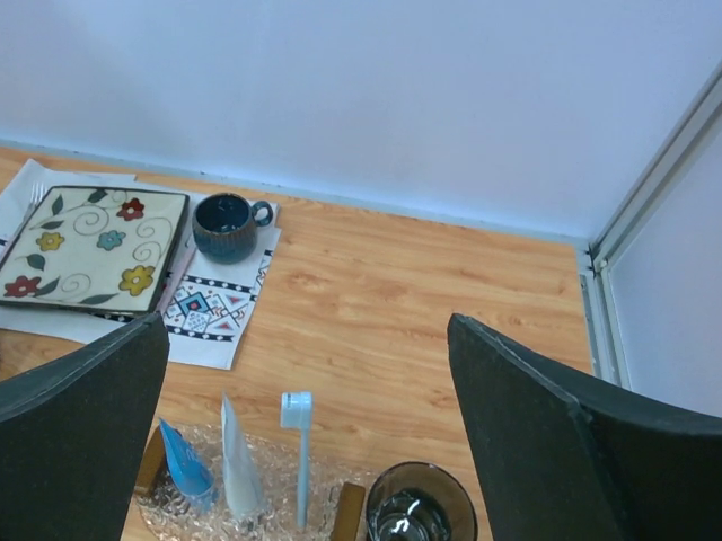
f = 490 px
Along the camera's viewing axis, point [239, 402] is 0.519 m out.
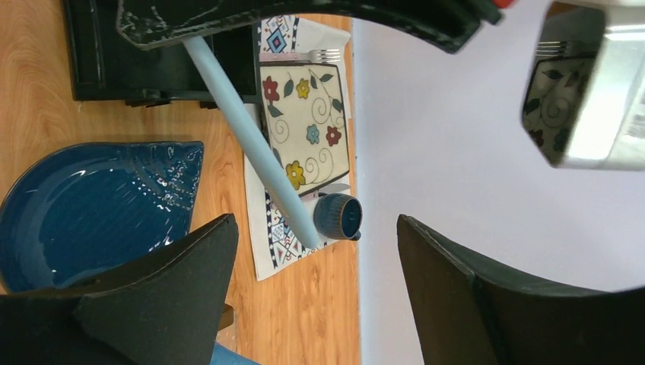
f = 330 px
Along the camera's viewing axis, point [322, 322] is 0.650 m out.
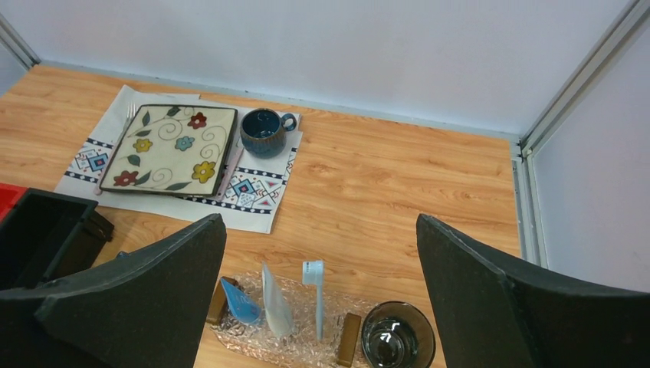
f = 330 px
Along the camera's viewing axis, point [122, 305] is 0.072 m out.
